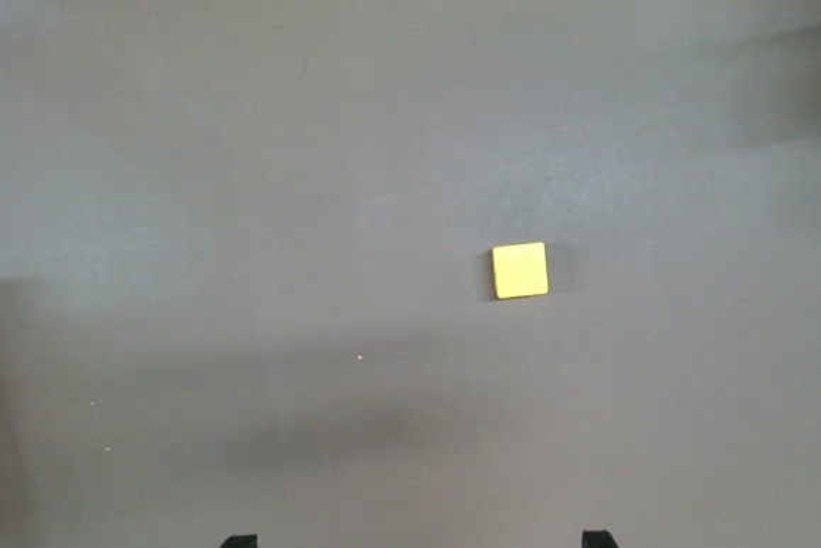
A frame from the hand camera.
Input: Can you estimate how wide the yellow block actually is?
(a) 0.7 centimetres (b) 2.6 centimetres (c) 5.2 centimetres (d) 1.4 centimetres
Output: (c) 5.2 centimetres
